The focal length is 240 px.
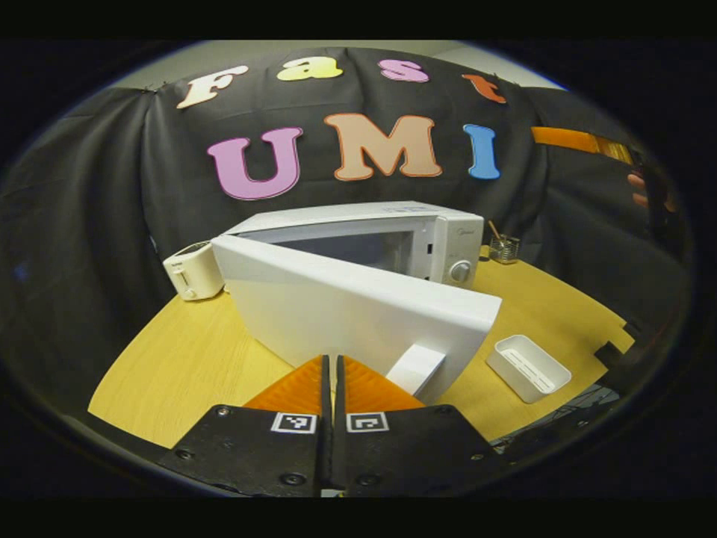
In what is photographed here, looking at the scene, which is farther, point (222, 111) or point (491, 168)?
point (491, 168)

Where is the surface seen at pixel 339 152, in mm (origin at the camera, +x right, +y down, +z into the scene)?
(-47, -388, 620)

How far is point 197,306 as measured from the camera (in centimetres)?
50.6

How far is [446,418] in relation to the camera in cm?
6.7

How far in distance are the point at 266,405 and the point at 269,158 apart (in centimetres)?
70.2

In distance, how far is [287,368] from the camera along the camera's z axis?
0.324m

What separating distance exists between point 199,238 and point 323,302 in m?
0.691

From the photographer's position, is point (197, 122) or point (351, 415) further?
point (197, 122)

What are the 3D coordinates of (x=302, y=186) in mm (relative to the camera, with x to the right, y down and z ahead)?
(-160, -277, 648)

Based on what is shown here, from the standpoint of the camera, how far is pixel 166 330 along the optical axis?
0.398 meters

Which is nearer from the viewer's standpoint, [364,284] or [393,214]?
[364,284]

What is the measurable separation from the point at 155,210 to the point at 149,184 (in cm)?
10.8

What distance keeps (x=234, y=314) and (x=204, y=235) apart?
14.42 inches

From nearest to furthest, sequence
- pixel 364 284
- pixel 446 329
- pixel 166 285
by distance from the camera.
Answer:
pixel 446 329
pixel 364 284
pixel 166 285

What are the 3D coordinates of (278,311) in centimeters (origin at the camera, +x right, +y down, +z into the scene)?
(-8.4, 5.1, 23.6)

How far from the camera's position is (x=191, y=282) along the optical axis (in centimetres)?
50.0

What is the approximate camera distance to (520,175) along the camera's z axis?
0.649 metres

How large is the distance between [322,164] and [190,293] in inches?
21.68

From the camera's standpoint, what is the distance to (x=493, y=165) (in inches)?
26.44

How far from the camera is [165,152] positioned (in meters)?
0.478

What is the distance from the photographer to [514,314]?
0.405 metres

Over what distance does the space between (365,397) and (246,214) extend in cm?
70.6

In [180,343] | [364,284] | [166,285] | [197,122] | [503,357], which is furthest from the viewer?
[166,285]
